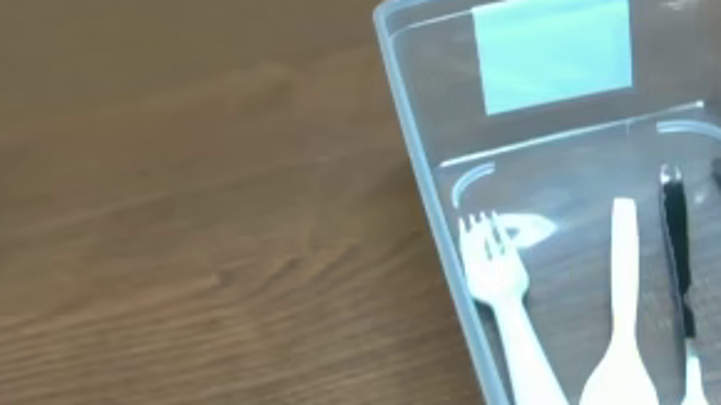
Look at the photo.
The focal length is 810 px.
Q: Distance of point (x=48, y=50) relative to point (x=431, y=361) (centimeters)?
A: 41.8 centimeters
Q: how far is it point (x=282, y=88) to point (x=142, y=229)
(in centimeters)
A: 16.3 centimeters
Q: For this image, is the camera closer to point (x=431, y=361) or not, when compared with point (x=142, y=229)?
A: Yes
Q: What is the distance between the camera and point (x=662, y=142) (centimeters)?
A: 41.8 centimeters
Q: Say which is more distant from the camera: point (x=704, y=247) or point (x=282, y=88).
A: Point (x=282, y=88)
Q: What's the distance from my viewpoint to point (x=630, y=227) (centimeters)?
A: 36.7 centimeters
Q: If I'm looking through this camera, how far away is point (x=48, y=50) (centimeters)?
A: 60.3 centimeters
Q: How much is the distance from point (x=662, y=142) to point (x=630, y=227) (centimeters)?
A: 7.5 centimeters
